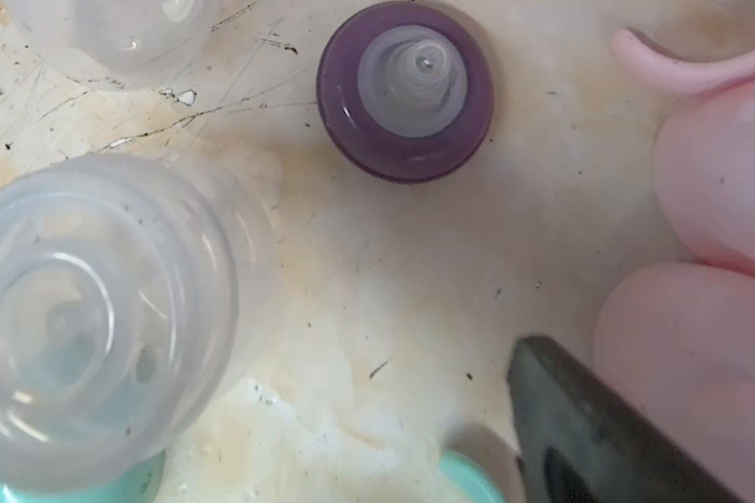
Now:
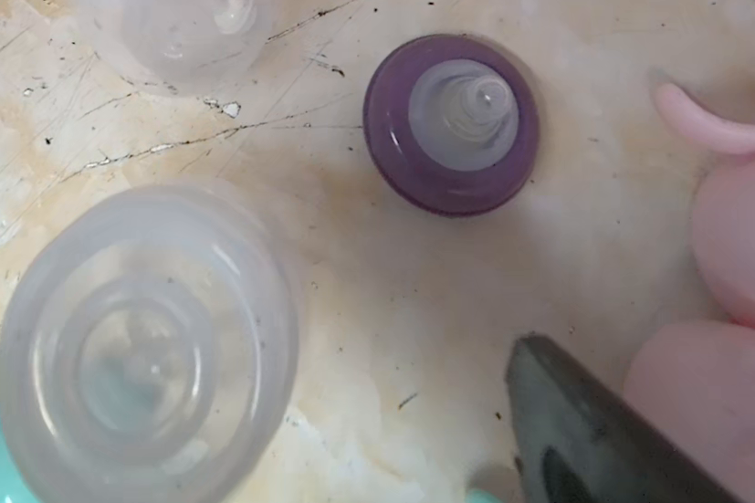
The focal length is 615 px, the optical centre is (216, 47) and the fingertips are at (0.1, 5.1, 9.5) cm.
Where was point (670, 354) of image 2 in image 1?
[636, 301]
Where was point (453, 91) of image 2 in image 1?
[397, 58]
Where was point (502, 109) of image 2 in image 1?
[442, 71]
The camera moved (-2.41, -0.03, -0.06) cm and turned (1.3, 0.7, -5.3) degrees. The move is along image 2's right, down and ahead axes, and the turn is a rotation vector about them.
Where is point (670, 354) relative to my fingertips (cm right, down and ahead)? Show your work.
Match in image 1: (636, 301)
Lens distortion: small
With the camera's turn undone = (636, 301) rotated by (-1.3, -0.7, 5.3) degrees = (603, 353)
Disparity in x = 603 - 670 = -67 px
Pixels from centre = 603 - 216 = 387 px
Depth = (focal length * move right - pixels from centre * move ahead) / disparity = (615 * (-2.41) - 387 * (-0.06)) / (-67) = (-1482.15 - (-23.22)) / (-67) = -1458.93 / (-67) = 21.8 cm
Right of the camera ~ 16.1 cm
Down from the camera ~ 10.2 cm
Offset = (right, down, depth) - fingertips = (16.1, 10.2, 21.8) - (0.1, 5.1, 9.5) = (16.0, 5.1, 12.3) cm
If I closed now, would that point be between the fingertips? no
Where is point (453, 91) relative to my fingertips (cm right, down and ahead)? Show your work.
Match in image 1: (397, 58)
Lens distortion: small
With the camera's turn undone = (397, 58) rotated by (-1.3, -0.7, 5.3) degrees = (387, 88)
Disparity in x = 387 - 453 = -66 px
Pixels from centre = 387 - 216 = 171 px
Depth = (focal length * move right - pixels from centre * move ahead) / disparity = (615 * (-2.41) - 171 * (-0.06)) / (-66) = (-1482.15 - (-10.26)) / (-66) = -1471.89 / (-66) = 22.3 cm
Right of the camera = (x - centre x) * depth / focal length = (453 - 216) * 22.3 / 615 = 8.6 cm
Down from the camera = (y - centre y) * depth / focal length = (91 - 47) * 22.3 / 615 = 1.6 cm
Offset = (right, down, depth) - fingertips = (8.6, 1.6, 22.3) - (0.1, 5.1, 9.5) = (8.5, -3.5, 12.8) cm
If I closed now, would that point be between the fingertips? no
